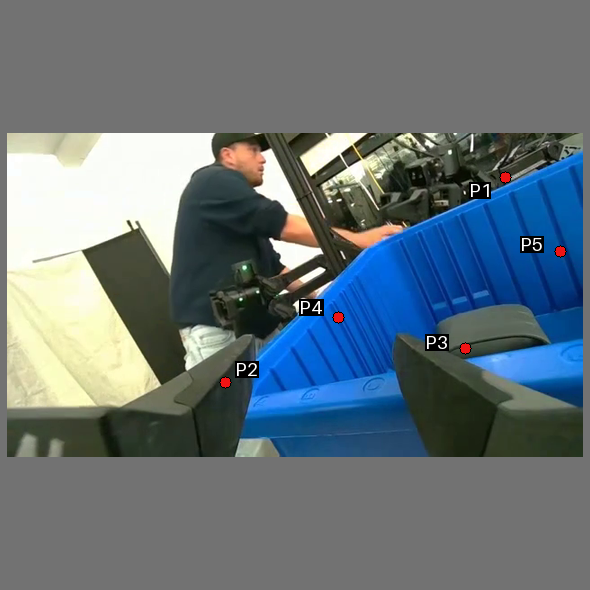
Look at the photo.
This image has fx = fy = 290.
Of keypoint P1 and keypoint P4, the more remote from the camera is keypoint P1.
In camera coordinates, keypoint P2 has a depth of 7.3 cm.
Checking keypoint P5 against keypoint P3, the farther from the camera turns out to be keypoint P5.
